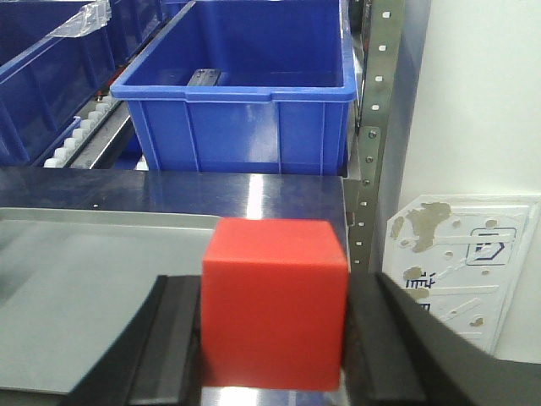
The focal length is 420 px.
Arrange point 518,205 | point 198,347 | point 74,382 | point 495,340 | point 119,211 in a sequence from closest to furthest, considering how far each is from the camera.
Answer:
point 198,347 → point 74,382 → point 119,211 → point 518,205 → point 495,340

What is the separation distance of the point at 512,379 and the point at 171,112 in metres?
0.604

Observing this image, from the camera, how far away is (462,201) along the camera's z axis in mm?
907

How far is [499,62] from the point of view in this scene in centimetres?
76.2

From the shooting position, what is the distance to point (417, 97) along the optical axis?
813 mm

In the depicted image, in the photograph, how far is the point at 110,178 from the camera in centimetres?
66.2

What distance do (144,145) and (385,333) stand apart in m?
0.625

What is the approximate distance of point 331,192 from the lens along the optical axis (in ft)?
2.002

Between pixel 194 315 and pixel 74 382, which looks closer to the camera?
pixel 194 315

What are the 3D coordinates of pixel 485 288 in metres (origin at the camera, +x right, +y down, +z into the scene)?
(0.514, 0.241, 1.012)

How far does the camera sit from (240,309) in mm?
94

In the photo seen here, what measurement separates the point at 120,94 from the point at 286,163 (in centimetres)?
26.7

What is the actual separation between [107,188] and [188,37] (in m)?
0.420

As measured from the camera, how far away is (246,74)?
1.038m

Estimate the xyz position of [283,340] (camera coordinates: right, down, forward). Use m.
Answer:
(0.003, 0.036, 0.098)

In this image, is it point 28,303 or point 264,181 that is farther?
point 264,181

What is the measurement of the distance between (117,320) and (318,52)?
2.547ft

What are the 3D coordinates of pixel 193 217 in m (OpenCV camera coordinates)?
(-0.099, 0.037, 0.534)

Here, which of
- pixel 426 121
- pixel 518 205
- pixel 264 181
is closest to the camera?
pixel 264 181

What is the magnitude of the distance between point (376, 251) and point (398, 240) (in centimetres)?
8.7

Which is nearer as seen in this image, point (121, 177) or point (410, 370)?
point (410, 370)

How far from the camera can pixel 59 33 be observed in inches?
31.54

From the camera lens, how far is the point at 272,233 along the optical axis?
10.3cm
